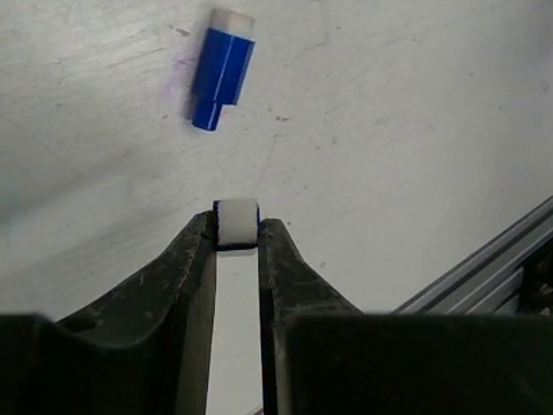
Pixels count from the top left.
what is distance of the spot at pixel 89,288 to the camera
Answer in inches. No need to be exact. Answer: Estimated at 7 inches.
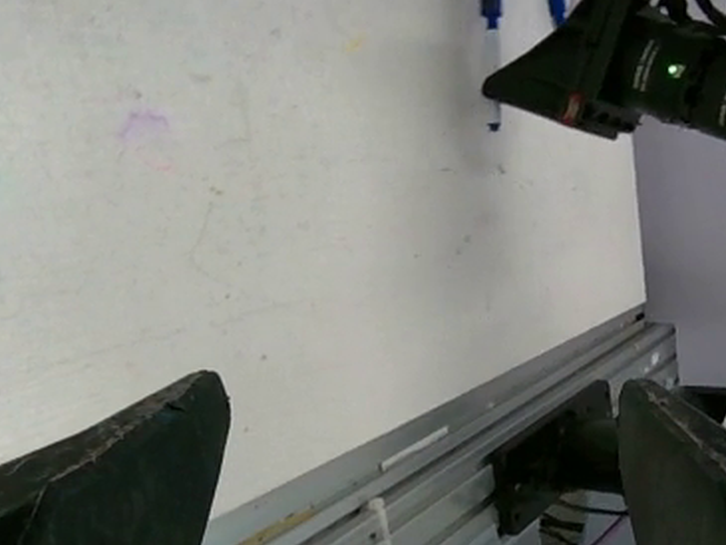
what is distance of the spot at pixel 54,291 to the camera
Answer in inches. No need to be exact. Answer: Estimated at 13 inches.
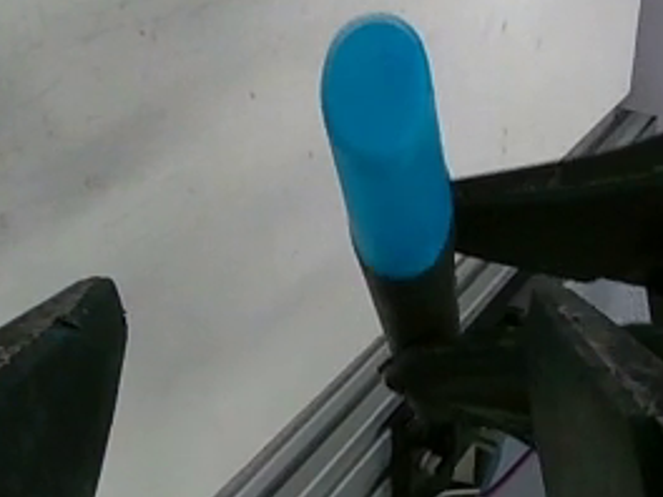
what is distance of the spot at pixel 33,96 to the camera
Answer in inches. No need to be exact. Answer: Estimated at 9 inches.
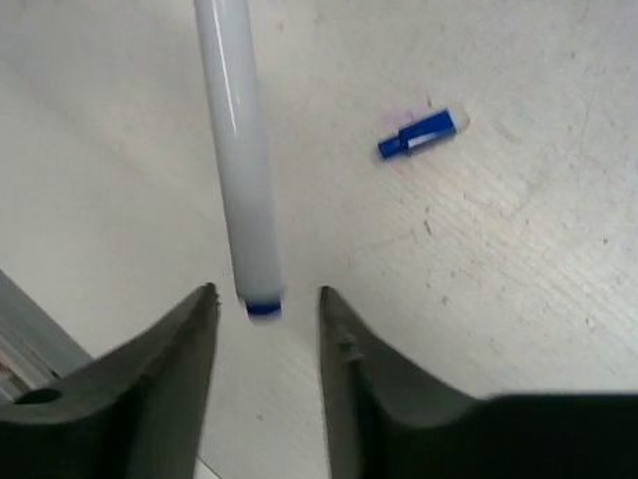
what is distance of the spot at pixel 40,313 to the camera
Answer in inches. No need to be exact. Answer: Estimated at 11 inches.
